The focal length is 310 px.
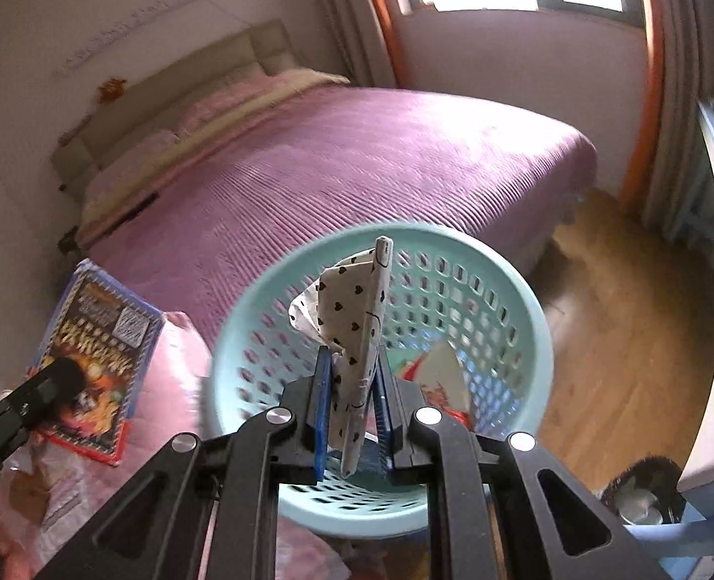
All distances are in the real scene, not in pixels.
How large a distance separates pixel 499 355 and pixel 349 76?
8.476 feet

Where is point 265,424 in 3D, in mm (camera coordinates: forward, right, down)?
(75, -24, 36)

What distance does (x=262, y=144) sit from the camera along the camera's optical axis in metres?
1.17

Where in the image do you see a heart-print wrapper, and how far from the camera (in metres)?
(354, 329), 0.109 metres

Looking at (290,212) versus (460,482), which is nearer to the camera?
(460,482)

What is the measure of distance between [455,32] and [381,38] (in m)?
0.56

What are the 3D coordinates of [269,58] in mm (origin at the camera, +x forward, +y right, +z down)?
(1711, -629, -1673)

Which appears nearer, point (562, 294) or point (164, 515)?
point (164, 515)

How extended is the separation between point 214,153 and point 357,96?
2.535ft

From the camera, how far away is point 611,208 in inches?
43.83

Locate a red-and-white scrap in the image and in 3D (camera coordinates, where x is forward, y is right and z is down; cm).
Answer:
(442, 374), at (34.4, 10.0, 9.9)

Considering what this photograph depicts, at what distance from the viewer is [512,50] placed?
1.07m

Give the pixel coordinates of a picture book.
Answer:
[97, 354]

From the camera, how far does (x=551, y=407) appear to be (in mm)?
722

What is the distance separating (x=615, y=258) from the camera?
3.096ft

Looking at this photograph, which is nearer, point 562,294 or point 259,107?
point 562,294

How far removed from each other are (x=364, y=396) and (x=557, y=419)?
2.913ft

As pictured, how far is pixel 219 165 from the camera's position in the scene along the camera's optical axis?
1151 millimetres

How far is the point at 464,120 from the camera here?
846 millimetres

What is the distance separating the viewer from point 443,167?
678mm
